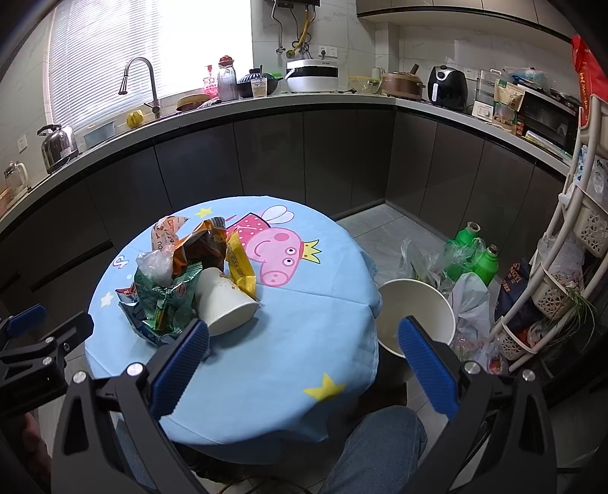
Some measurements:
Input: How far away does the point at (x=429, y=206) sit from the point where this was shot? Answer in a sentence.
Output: The camera sees the point at (x=429, y=206) at a depth of 1337 millimeters.
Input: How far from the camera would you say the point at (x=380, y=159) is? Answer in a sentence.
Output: The point at (x=380, y=159) sits 1411 millimeters from the camera.
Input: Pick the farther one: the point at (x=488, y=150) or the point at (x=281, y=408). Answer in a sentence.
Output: Depth comparison of the point at (x=488, y=150) and the point at (x=281, y=408): the farther is the point at (x=488, y=150).
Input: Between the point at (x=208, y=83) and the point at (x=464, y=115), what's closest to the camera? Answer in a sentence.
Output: Of the point at (x=464, y=115) and the point at (x=208, y=83), the one nearer the lens is the point at (x=464, y=115).
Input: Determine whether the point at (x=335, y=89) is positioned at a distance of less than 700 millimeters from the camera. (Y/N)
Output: N
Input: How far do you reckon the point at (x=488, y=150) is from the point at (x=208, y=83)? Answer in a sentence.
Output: Going straight from the point at (x=488, y=150) to the point at (x=208, y=83) covers 1583 millimeters.
